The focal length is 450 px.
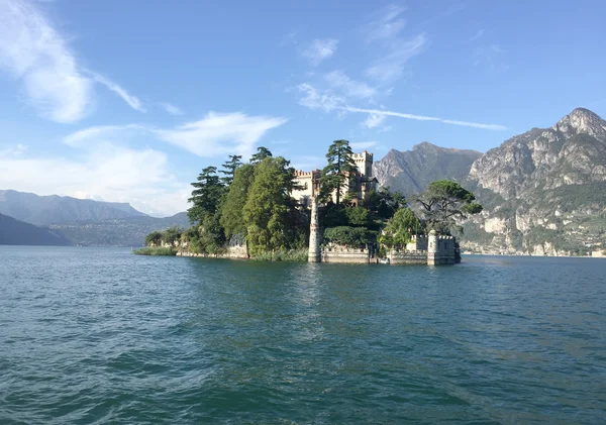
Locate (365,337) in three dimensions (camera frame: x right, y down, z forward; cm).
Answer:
(254, 512, 1820)

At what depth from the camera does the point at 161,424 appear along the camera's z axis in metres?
9.72

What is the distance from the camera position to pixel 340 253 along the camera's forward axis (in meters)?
72.1

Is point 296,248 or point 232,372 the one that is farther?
point 296,248

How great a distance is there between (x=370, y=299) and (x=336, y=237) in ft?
144

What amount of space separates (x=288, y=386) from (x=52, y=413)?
5754mm

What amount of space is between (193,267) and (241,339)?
43.1 metres

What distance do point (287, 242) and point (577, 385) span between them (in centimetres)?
6483

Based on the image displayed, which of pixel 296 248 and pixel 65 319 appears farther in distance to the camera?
pixel 296 248

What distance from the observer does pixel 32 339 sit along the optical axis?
17.0m

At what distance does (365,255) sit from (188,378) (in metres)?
59.4

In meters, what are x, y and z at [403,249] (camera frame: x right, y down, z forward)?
(16.03, 5.96, 71.06)

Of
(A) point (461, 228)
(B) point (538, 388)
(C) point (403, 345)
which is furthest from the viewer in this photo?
(A) point (461, 228)

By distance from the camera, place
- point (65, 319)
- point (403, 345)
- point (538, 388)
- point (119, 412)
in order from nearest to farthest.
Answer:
1. point (119, 412)
2. point (538, 388)
3. point (403, 345)
4. point (65, 319)

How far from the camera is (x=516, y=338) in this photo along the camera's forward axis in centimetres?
1869

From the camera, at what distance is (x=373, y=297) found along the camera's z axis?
98.6 feet

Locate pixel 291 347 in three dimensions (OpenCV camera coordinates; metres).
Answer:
(-0.43, 5.00, 16.47)

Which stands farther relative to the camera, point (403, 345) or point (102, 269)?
point (102, 269)

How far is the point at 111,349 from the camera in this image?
624 inches

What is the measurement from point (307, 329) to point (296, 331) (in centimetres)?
66

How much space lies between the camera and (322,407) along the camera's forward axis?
35.7 ft

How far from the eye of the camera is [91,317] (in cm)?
2198

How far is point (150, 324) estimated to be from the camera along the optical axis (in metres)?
20.5
